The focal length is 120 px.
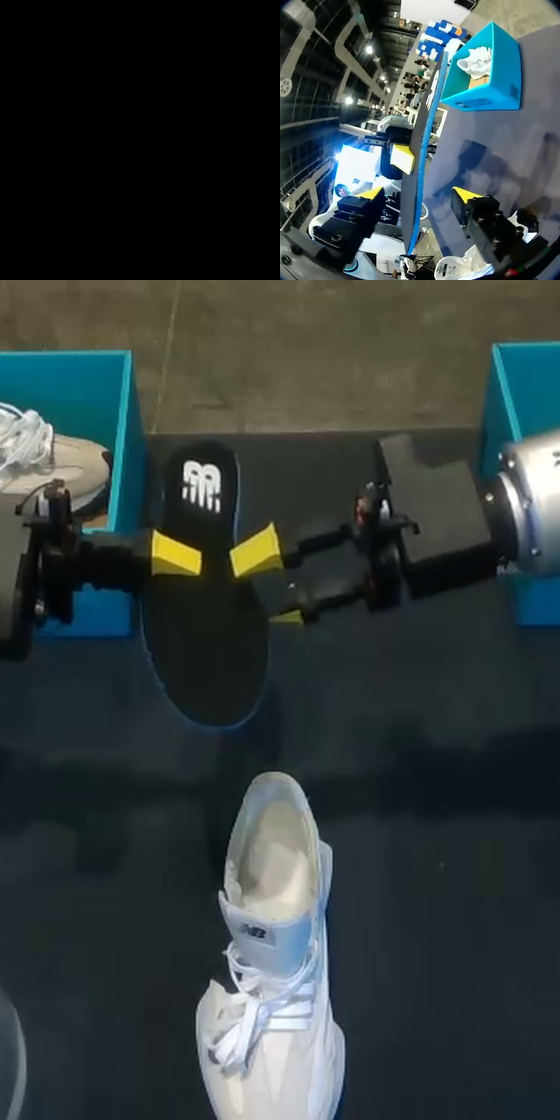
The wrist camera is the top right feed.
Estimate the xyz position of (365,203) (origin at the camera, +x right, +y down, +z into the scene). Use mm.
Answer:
(-41, 48, 77)

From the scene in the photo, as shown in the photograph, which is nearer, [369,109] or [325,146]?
[325,146]

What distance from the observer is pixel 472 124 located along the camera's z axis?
1.680ft

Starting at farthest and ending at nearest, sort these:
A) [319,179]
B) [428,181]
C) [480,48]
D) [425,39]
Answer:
[319,179]
[425,39]
[428,181]
[480,48]

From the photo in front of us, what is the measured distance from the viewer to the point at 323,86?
361.5 centimetres

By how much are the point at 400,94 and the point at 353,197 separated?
6.950m

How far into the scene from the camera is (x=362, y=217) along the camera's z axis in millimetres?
67

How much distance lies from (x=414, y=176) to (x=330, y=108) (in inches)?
245.65

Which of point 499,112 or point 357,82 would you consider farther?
point 357,82

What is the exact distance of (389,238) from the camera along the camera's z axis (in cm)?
220.4

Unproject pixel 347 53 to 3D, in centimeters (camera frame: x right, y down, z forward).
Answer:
(-335.4, -407.7, 390.1)

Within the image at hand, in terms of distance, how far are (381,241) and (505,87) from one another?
3.370m

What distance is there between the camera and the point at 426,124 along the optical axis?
0.105 m

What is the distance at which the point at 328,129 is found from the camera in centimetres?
473.6

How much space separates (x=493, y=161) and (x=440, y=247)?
1.504ft

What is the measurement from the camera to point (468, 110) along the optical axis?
1.810ft

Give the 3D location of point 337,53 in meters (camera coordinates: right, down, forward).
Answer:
(-3.528, -3.780, 3.381)

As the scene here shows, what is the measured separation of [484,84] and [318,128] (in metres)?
6.094

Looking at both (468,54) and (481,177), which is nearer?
(481,177)

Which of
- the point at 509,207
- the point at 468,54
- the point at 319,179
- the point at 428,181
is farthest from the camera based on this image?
the point at 319,179

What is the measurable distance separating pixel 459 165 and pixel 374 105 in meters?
7.338

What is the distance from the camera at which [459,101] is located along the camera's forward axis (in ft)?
1.543

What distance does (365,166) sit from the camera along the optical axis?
5.718ft
